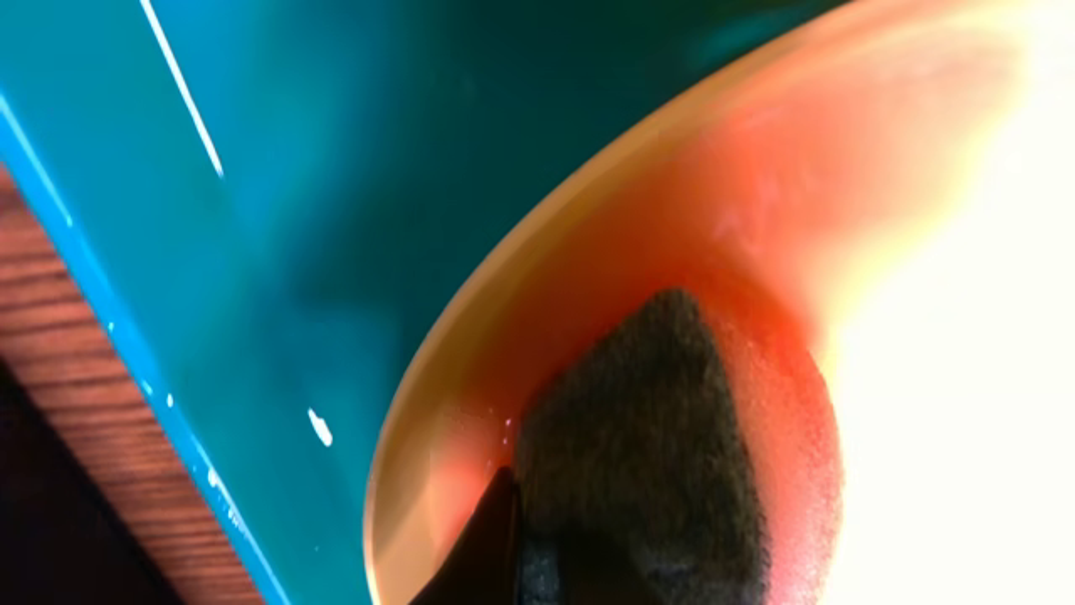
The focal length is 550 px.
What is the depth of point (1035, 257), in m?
0.075
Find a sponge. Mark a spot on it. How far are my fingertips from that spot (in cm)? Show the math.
Where the fingertips would meet: at (534, 497), depth ≈ 9.5 cm
Sponge: at (632, 461), depth ≈ 7.4 cm
Forward = object depth - fingertip depth = 7.4 - 9.5 = -2.1 cm
Right of the fingertips ≈ 1.4 cm
Down from the fingertips ≈ -1.2 cm
Straight-line distance = √(forward² + right² + down²) = √((-2.1)² + 1.4² + (-1.2)²) = 2.8 cm
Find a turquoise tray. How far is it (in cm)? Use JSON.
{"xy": [281, 157], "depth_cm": 7.5}
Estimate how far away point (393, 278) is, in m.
0.084
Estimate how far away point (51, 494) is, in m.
0.104
